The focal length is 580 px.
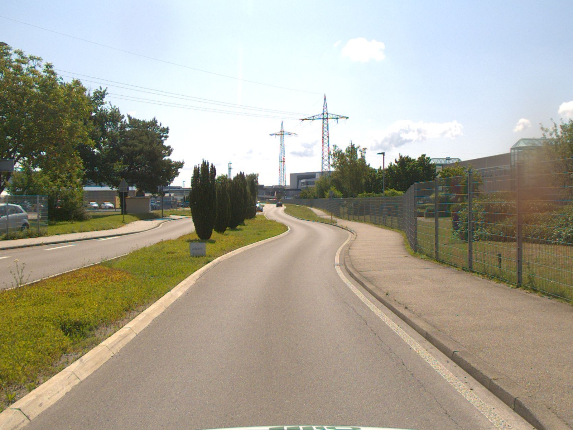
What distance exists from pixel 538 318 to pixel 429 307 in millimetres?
1520

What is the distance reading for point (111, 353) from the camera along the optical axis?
6.03m

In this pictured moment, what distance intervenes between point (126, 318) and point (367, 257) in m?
9.97

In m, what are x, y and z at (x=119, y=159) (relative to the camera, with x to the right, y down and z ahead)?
(-17.31, -5.52, 59.88)

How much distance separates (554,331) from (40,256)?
54.3 ft

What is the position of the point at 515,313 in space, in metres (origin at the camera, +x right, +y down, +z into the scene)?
(3.04, 1.24, 7.68)

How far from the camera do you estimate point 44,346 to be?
585cm

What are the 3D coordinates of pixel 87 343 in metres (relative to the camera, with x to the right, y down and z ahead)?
(-2.26, 1.40, 6.59)

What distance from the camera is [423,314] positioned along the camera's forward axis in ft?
26.0

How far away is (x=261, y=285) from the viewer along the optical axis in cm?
1162

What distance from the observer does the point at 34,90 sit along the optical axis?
36.0m

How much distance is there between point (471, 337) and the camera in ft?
20.9

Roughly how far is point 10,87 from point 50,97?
7.81ft

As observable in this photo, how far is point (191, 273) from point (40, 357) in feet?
24.6

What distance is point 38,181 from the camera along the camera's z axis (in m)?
31.4

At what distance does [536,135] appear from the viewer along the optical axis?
26990mm

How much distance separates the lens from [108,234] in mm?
31068

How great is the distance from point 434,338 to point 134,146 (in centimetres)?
5679

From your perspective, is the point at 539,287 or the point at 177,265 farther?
the point at 177,265

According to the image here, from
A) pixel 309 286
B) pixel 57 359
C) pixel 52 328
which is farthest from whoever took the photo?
pixel 309 286

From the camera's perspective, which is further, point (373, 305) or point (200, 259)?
point (200, 259)

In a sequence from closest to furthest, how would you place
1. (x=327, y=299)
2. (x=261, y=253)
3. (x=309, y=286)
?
1. (x=327, y=299)
2. (x=309, y=286)
3. (x=261, y=253)

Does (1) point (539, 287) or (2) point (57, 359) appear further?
(1) point (539, 287)
